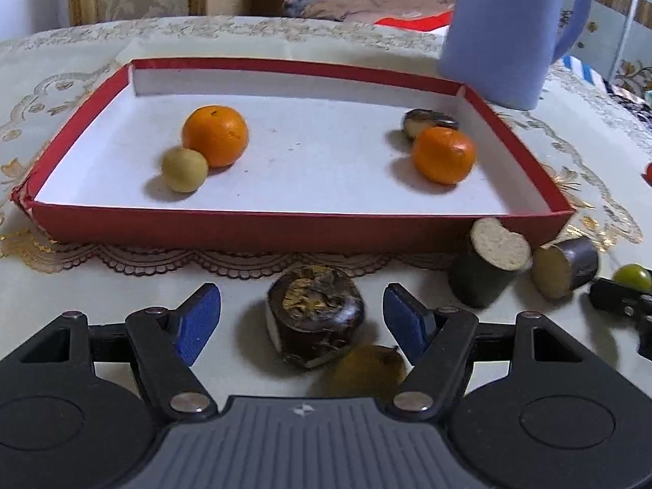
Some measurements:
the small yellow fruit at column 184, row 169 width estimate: 1.1 inches
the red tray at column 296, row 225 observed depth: 6.8 inches
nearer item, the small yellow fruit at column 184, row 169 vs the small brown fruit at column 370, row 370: The small brown fruit
